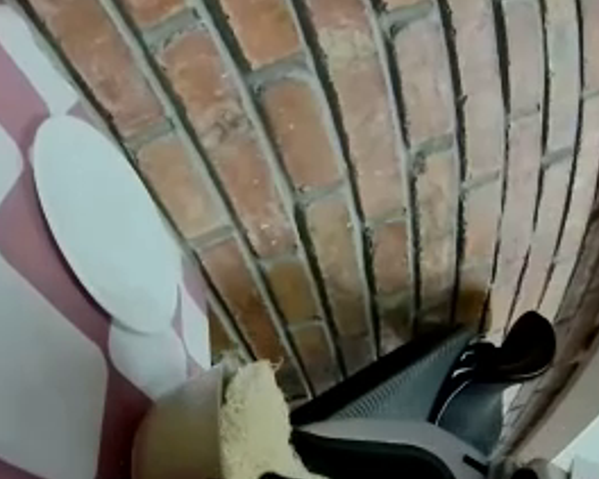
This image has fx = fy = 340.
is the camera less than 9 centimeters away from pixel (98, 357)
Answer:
nope
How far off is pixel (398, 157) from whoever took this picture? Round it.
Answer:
37 centimeters.
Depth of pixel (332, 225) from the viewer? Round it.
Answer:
That's 40 centimeters.
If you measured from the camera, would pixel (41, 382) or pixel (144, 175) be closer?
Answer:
The nearer one is pixel (41, 382).
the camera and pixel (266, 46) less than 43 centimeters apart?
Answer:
yep
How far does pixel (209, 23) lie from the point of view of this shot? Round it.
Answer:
Depth: 26 centimeters.
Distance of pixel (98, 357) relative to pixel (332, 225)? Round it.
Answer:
Just about 30 centimeters.
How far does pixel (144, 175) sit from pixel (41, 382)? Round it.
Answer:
The distance is about 24 centimeters.
